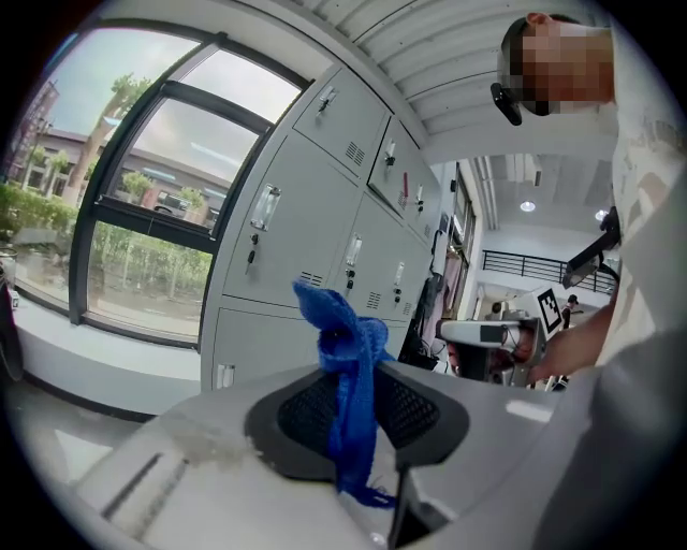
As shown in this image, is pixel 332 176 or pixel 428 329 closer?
pixel 332 176

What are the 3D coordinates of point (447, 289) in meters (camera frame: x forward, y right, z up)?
(1.434, 0.974, -0.105)

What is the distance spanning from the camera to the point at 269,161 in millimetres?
319

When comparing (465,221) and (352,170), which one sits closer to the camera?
(352,170)

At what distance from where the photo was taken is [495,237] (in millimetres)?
4297

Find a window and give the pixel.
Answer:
(129, 247)

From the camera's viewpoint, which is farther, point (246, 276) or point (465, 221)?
point (465, 221)

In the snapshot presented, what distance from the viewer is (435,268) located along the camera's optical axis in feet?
4.560

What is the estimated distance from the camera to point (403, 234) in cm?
70.2

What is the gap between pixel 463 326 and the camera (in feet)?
0.520

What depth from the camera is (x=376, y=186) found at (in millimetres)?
521

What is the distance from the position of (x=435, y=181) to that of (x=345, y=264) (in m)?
0.853

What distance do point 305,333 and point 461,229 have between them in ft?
16.053

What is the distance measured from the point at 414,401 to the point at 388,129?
2.728 feet

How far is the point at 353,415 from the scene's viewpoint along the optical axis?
0.081 metres

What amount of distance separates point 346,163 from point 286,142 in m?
0.197

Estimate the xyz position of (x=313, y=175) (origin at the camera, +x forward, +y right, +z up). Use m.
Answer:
(0.397, -0.091, 0.284)

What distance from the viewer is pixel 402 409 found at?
0.069 metres
